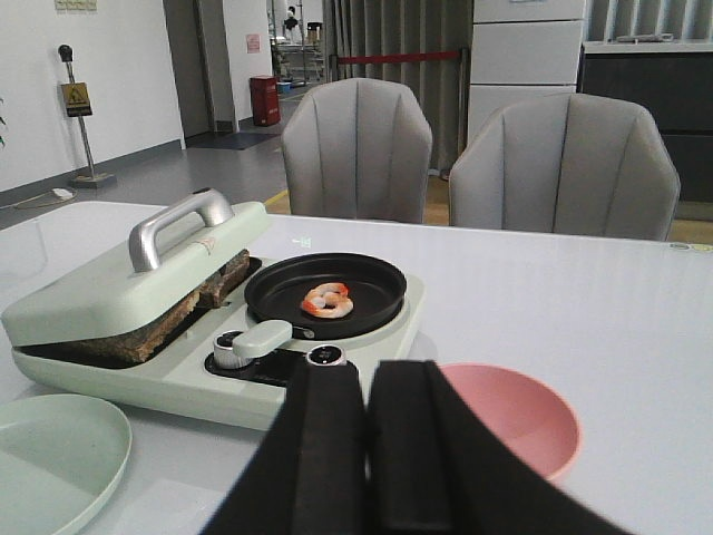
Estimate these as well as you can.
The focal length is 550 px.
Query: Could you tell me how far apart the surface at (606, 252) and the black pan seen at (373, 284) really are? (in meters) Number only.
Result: 0.410
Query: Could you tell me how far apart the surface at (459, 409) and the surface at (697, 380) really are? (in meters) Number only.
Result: 0.534
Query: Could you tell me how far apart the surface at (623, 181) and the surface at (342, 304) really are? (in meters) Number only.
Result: 0.912
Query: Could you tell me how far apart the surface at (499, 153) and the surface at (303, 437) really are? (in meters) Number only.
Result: 1.303
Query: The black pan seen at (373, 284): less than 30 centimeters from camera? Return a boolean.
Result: False
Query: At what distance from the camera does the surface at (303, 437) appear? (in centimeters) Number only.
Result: 8.6
